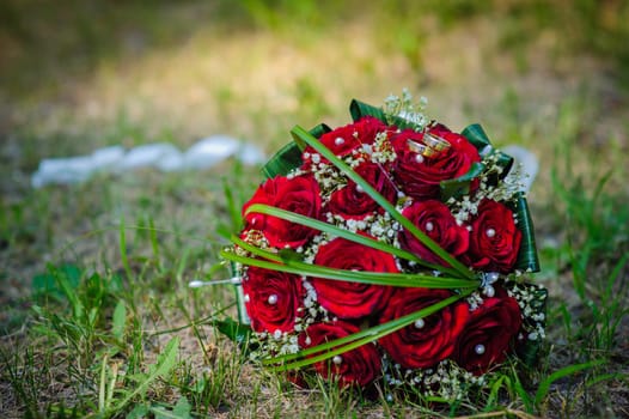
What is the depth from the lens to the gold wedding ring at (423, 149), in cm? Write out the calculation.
Edge pixels: (407, 141), (436, 153)
True size parallel to the image plane ≈ 2.3 cm
Size in the image = √((436 − 407)² + (153 − 141)²) = 31 px
Focal length ≈ 1330 px
Depth = focal length × true size / size in the image = 1330 × 2.3 / 31 = 98.7 cm
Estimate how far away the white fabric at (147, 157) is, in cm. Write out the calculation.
Edge pixels: (35, 172), (260, 148)
True size parallel to the image plane ≈ 28.1 cm
Size in the image = √((260 − 35)² + (172 − 148)²) = 226 px
Depth = focal length × true size / size in the image = 1330 × 28.1 / 226 = 165.4 cm
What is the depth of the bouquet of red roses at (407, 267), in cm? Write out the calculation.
Edge pixels: (228, 250), (535, 248)
True size parallel to the image plane ≈ 22.0 cm
Size in the image = √((535 − 228)² + (250 − 248)²) = 307 px
Depth = focal length × true size / size in the image = 1330 × 22.0 / 307 = 95.3 cm
